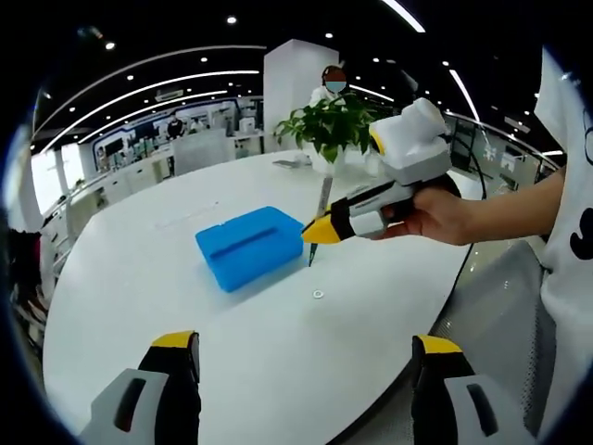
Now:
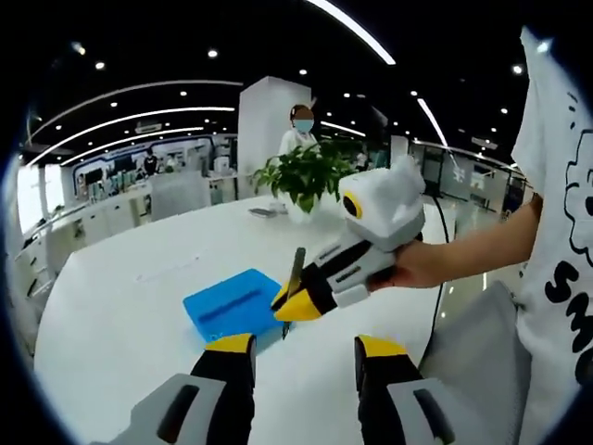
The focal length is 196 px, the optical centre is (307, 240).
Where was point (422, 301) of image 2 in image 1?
[448, 260]
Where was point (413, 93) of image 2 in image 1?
[445, 63]
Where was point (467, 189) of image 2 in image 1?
[497, 168]
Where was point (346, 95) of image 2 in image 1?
[376, 59]
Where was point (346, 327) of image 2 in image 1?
[362, 271]
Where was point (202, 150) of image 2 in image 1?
[227, 112]
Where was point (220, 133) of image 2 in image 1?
[245, 95]
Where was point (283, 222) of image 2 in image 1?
[306, 171]
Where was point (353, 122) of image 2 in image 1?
[383, 88]
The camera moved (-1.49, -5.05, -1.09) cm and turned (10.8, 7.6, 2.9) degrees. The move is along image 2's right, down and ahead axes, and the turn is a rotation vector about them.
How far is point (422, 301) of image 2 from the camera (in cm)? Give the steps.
In image 1: (448, 260)
Lens distortion: too large to triangulate
Estimated depth ≈ 38.3 cm
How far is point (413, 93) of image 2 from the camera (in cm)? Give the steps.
In image 1: (445, 63)
Lens distortion: too large to triangulate
Estimated depth ≈ 255.5 cm
